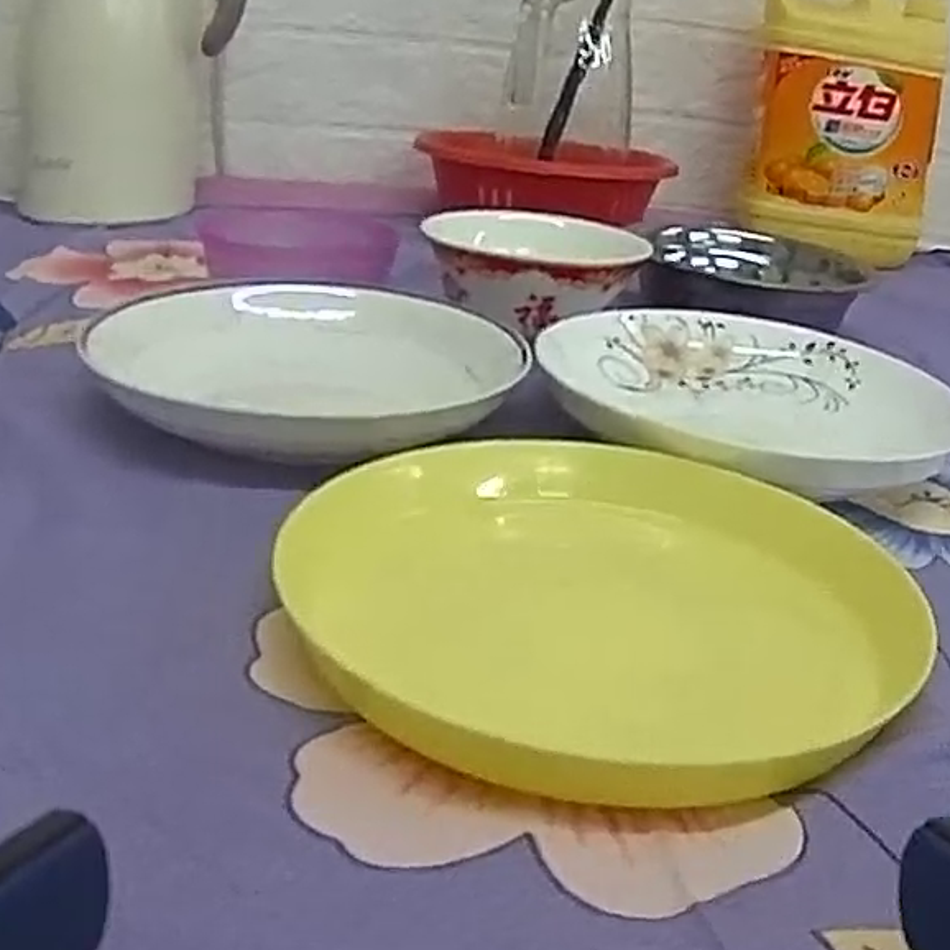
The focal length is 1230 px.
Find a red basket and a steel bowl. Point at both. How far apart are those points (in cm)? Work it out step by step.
Red basket: at (474, 166), depth ≈ 77.6 cm
Steel bowl: at (710, 285), depth ≈ 58.5 cm
Gap in the image plane ≈ 17.0 cm
Depth gap = 77.6 - 58.5 = 19.1 cm
Straight-line distance = √(gap in the image plane² + depth gap²) = √(17.0² + 19.1²) = 25.6 cm
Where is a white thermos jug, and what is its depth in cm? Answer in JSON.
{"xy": [117, 48], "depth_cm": 73.4}
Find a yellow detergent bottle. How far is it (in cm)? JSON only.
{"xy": [848, 69], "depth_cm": 83.8}
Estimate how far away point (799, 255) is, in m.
0.67
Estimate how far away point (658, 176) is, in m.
0.79
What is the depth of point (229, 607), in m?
0.33
